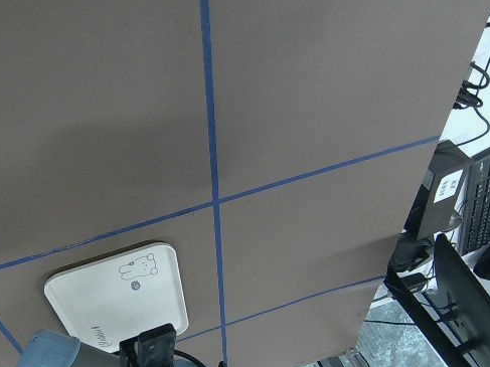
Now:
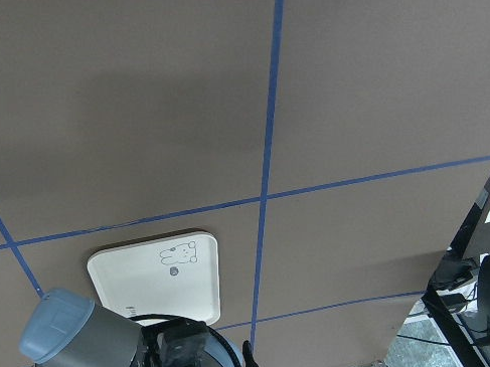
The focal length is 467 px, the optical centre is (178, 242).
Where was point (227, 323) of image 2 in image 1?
[197, 330]
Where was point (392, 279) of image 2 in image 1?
[353, 267]
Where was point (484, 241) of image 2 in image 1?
[435, 220]
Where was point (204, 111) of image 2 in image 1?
[144, 122]
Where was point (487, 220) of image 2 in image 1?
[435, 200]
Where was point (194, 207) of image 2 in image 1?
[147, 219]
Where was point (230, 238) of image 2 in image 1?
[188, 246]
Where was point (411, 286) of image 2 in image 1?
[371, 271]
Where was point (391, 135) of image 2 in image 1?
[333, 127]
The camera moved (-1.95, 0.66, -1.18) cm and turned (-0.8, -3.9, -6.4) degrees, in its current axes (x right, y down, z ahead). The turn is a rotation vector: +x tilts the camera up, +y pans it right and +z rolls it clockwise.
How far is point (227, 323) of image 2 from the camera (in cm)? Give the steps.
Same point in image 1: (197, 330)
Lens distortion: small
With the camera's turn undone = (197, 330) rotated by (0.8, 3.9, 6.4) degrees = (219, 327)
Parallax in x = 219 − 227 = -8 px, too small to triangulate
Estimated depth ≈ 102.8 cm
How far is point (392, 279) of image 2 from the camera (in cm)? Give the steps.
Same point in image 1: (353, 267)
Lens distortion: small
With the camera's turn undone = (353, 267) rotated by (0.8, 3.9, 6.4) degrees = (386, 283)
Parallax in x = 386 − 392 = -6 px, too small to triangulate
Estimated depth ≈ 99.5 cm
